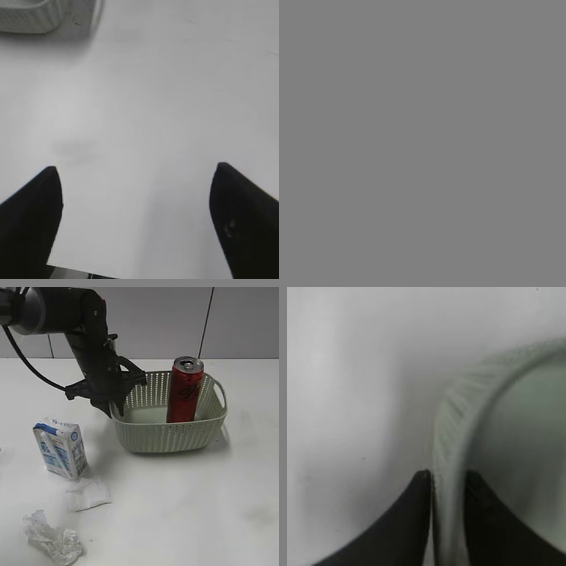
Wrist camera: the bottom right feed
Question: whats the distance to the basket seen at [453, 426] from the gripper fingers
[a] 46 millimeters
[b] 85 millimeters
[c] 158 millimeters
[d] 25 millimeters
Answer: [a] 46 millimeters

